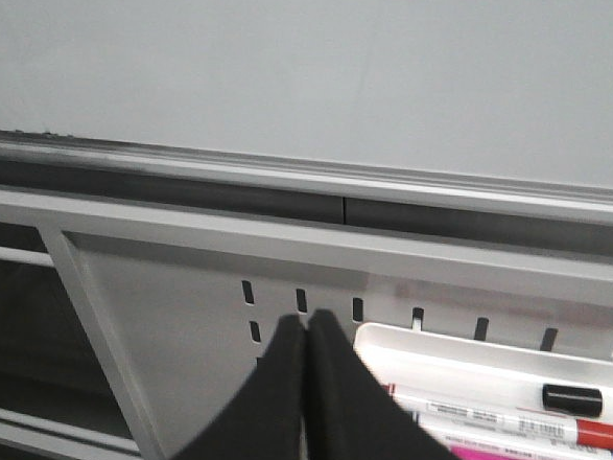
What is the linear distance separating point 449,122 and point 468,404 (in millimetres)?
182

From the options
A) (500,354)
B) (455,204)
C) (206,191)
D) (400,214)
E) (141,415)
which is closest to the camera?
(455,204)

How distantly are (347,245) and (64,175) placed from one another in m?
0.19

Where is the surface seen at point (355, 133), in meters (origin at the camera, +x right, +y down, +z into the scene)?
(0.026, -0.051, 0.266)

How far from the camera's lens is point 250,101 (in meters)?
0.27

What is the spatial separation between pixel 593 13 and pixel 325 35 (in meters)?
0.11

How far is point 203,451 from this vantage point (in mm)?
66

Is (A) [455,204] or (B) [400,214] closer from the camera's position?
(A) [455,204]

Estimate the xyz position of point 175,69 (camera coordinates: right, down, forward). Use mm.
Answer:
(-69, -84, 268)

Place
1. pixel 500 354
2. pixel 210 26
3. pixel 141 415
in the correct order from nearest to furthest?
pixel 210 26
pixel 500 354
pixel 141 415

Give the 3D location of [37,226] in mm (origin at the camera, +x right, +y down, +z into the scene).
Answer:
(-192, -3, 370)

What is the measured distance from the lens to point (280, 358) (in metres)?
0.09

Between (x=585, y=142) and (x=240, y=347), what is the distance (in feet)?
0.95

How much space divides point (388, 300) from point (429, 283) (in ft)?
0.11

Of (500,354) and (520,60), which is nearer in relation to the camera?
(520,60)

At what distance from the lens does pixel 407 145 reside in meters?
0.26

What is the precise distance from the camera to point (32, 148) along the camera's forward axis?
0.32 m

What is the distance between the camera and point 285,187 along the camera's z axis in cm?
29.3

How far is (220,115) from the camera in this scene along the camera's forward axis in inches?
10.97

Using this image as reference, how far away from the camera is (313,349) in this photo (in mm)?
96

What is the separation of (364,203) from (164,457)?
42.1cm

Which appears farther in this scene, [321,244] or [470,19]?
[321,244]

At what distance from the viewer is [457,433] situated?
0.31 m
